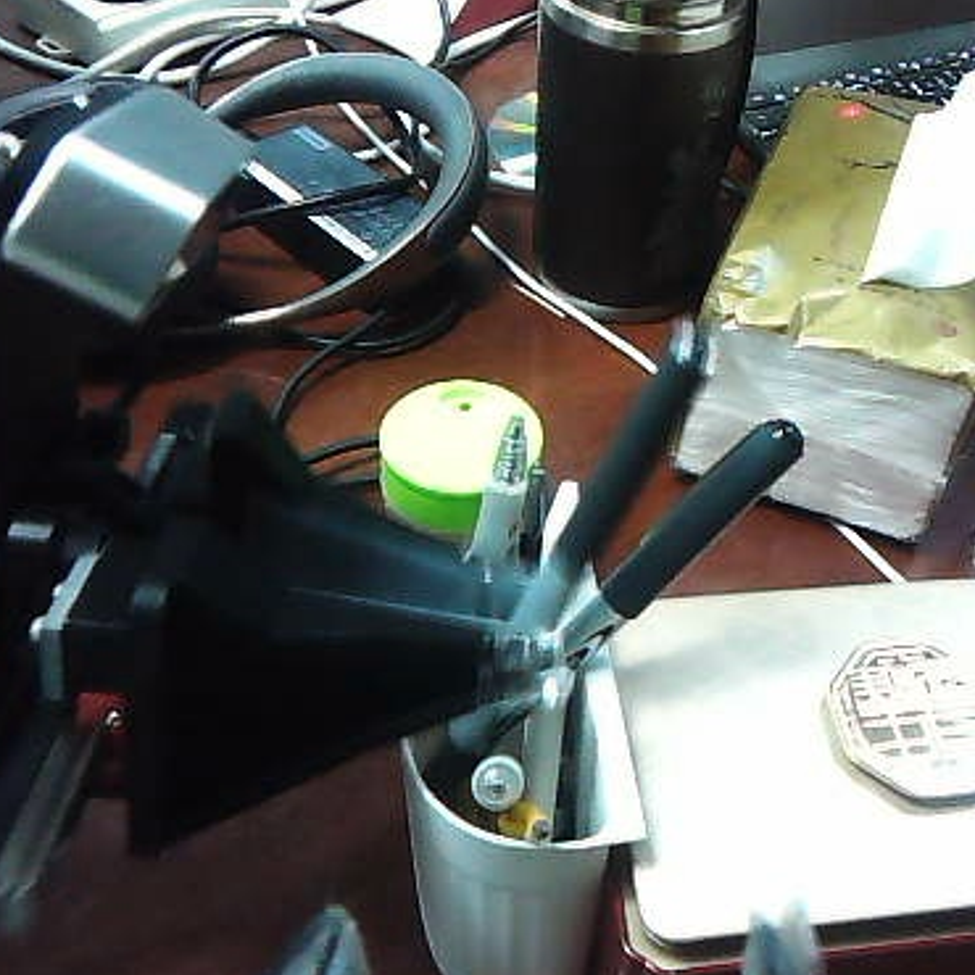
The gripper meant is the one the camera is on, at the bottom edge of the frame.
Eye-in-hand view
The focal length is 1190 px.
How close are the fingertips to the pen holder near (x=509, y=905), distance-wise in centimetres?
=> About 19.0 centimeters
